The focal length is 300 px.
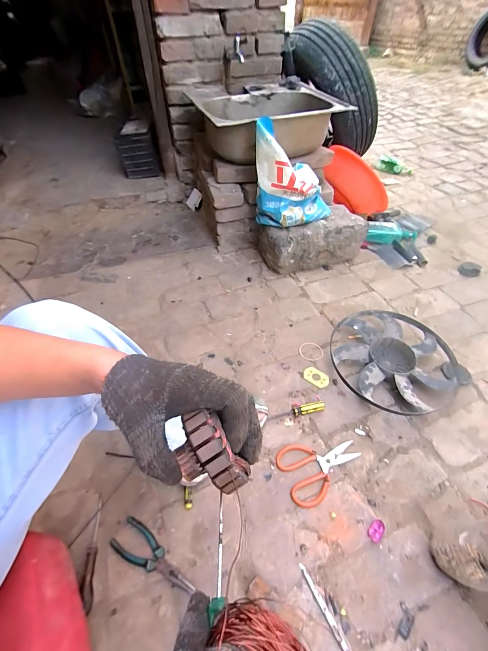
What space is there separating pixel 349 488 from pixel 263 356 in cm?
40.4

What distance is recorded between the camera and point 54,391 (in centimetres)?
29.0

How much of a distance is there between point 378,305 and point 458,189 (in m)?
1.113

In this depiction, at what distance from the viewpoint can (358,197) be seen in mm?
1256

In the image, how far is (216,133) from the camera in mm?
1010

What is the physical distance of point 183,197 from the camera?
1.472m

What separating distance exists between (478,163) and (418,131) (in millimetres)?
653

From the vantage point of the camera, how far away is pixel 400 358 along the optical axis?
0.874 meters

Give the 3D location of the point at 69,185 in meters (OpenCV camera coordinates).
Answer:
(-0.893, -0.715, 1.524)

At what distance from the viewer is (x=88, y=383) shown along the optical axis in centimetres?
27.6

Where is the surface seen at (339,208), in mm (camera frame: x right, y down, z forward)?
(372, -457, 1165)

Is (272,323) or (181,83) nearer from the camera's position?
(272,323)

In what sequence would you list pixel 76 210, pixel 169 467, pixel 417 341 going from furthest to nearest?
pixel 76 210
pixel 417 341
pixel 169 467

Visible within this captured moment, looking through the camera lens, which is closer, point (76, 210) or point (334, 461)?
point (334, 461)

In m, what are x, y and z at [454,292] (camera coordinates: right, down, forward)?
(0.772, -0.120, 1.091)

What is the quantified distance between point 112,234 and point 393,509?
1.432 m

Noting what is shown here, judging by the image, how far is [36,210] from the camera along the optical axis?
1385mm

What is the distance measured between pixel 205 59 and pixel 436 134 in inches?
75.03

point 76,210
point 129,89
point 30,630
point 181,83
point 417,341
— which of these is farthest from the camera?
point 129,89

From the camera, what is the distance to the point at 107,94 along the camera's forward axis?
2080 millimetres

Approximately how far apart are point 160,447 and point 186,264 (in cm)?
106.5

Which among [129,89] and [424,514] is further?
[129,89]

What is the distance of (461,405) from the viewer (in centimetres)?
79.6
